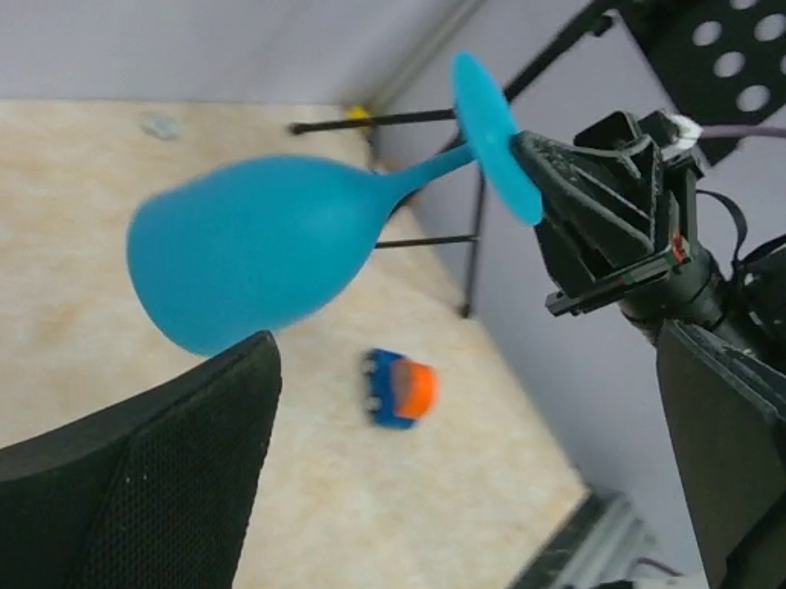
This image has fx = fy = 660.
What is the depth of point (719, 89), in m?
0.578
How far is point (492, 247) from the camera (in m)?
1.035
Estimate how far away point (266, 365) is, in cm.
13.7
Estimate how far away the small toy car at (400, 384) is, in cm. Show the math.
Actual size ≈ 8.3 cm
Edge pixels: (400, 354), (400, 428)
Size in pixels = 428 - 354 = 74 px
Distance from the camera = focal length × actual size / size in pixels = 660 × 8.3 / 74 = 74.0 cm
